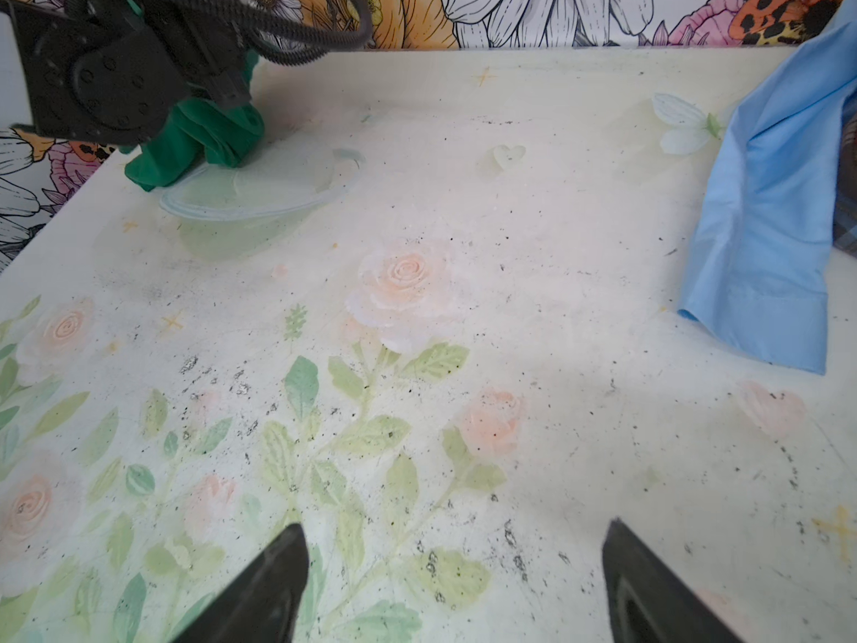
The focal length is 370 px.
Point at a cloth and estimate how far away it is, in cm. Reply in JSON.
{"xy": [756, 291], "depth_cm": 26.2}
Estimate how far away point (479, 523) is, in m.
0.239
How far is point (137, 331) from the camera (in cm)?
37.5
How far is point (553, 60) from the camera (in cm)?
43.2
